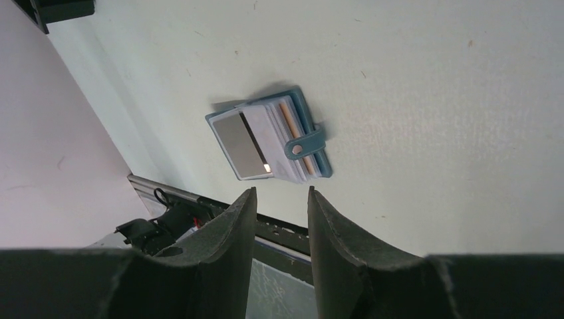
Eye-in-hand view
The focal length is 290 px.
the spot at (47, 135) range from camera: 676 millimetres
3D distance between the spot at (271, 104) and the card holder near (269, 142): 49 millimetres
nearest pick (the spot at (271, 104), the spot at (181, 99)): the spot at (271, 104)
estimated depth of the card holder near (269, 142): 321 millimetres
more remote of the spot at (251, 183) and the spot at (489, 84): the spot at (251, 183)
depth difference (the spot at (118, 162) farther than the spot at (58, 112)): 118 millimetres
